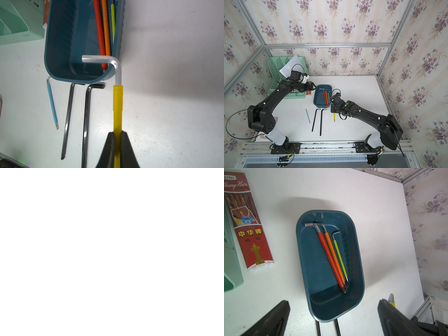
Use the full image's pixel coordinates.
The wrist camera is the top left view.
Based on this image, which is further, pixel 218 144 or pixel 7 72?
pixel 7 72

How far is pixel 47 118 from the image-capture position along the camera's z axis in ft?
0.95

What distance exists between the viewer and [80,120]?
0.817 ft

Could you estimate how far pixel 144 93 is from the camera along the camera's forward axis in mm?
198

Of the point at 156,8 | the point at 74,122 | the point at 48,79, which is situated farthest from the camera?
the point at 48,79

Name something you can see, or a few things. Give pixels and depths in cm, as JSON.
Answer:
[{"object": "yellow-sleeved hex key", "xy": [117, 101], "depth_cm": 8.4}]

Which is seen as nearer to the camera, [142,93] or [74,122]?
[142,93]

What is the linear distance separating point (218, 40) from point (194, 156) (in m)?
0.20

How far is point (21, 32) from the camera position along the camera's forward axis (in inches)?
11.17

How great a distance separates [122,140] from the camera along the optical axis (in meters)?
0.08

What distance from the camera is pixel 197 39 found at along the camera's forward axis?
0.565ft

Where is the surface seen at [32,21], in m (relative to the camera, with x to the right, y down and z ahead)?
(-0.234, -0.171, 0.283)

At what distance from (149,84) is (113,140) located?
0.482 ft

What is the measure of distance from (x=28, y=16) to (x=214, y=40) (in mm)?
450

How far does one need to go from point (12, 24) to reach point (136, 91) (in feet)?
1.40

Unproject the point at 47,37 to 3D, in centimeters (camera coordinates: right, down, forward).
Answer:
(-14.1, -9.5, 21.1)

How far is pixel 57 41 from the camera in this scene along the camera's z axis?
0.753 ft

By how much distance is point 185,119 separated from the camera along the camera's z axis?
173 millimetres
